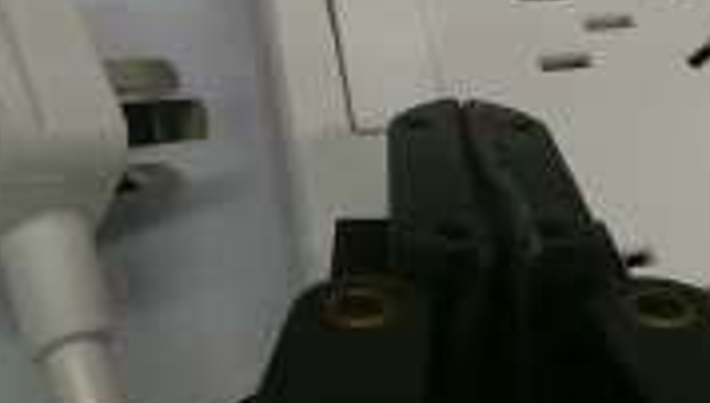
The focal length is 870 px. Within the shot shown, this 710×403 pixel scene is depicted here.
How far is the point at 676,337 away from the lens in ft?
0.227

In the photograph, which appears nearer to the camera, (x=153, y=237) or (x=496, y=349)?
(x=496, y=349)

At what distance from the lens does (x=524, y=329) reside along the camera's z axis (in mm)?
79

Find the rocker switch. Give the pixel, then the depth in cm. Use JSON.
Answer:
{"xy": [384, 41], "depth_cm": 12.5}

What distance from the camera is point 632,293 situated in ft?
0.245

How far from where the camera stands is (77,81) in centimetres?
10.9

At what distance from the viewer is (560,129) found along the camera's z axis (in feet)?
0.401

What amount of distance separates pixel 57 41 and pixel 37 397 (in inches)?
2.01

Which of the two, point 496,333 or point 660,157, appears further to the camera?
point 660,157

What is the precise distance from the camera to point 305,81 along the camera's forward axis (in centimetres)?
12.3

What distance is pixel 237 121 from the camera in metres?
0.147

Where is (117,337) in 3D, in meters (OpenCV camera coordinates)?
(-0.035, 0.020, 0.131)

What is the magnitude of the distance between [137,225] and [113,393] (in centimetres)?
3.9

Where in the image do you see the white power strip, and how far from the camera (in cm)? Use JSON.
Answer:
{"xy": [668, 93], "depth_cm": 12.6}

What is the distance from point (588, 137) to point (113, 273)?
0.074m

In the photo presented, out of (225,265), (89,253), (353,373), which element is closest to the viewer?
(353,373)

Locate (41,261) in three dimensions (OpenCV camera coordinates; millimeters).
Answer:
(-38, 7, 108)

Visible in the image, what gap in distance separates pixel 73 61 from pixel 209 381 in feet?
0.163

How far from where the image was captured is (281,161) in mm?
126
